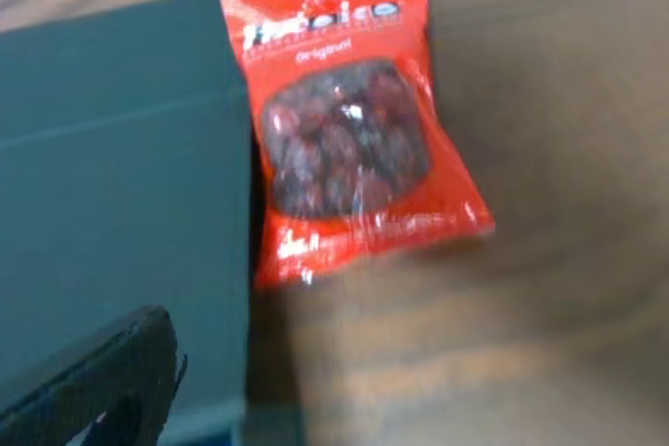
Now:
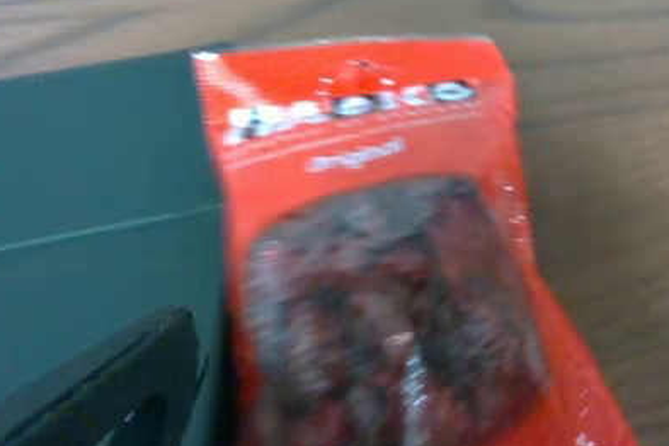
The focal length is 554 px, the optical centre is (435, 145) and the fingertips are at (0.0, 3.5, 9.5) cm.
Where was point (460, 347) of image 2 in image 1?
[385, 154]
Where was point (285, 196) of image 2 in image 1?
[282, 76]
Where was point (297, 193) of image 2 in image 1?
[289, 74]
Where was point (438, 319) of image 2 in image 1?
[372, 139]
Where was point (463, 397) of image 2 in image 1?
[387, 180]
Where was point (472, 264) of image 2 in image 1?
[392, 109]
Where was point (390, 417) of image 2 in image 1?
[347, 192]
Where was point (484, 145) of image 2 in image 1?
[403, 41]
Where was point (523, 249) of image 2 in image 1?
[425, 100]
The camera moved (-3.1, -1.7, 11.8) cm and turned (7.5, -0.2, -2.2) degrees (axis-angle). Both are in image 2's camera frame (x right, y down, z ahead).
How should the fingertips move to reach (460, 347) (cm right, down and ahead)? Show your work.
Match in image 1: (385, 154)
Lens distortion: small
Corrected for the turn = (385, 154) rotated by (-7.5, 0.2, 2.2) degrees = (385, 225)
Parallax in y = 225 - 347 = -122 px
Pixels from centre = 225 - 145 = 80 px
Depth = (focal length · move down - pixels from centre · move ahead) / parallax = (554 · (-1.7) - 80 · 11.8) / (-122) = (-941.8 - 944) / (-122) = -1885.8 / (-122) = 15.5 cm
Right of the camera = (x - centre x) · depth / focal length = (460 - 435) · 15.5 / 554 = 0.7 cm
Down from the camera = (y - centre y) · depth / focal length = (347 - 145) · 15.5 / 554 = 5.7 cm
From the fingertips = (right, down, depth) - fingertips = (0.7, 5.7, 15.5) - (0.0, 3.5, 9.5) = (0.7, 2.2, 6.0) cm
Would closing now pinch that exact spot? no
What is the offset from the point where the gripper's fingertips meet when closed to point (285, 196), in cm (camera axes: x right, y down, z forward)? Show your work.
Match in image 1: (282, 76)
Lens distortion: small
Corrected for the turn = (282, 76) rotated by (-7.5, 0.2, 2.2) degrees = (287, 143)
Parallax in y = 143 - 196 = -53 px
Pixels from centre = 143 - 145 = -2 px
Depth = (focal length · move down - pixels from centre · move ahead) / parallax = (554 · (-1.7) - (-2) · 11.8) / (-53) = (-941.8 - (-23.6)) / (-53) = -918.2 / (-53) = 17.3 cm
Right of the camera = (x - centre x) · depth / focal length = (285 - 435) · 17.3 / 554 = -4.7 cm
Down from the camera = (y - centre y) · depth / focal length = (196 - 145) · 17.3 / 554 = 1.6 cm
From the fingertips = (right, down, depth) - fingertips = (-4.7, 1.6, 17.3) - (0.0, 3.5, 9.5) = (-4.7, -1.9, 7.8) cm
Would closing now pinch that exact spot? no
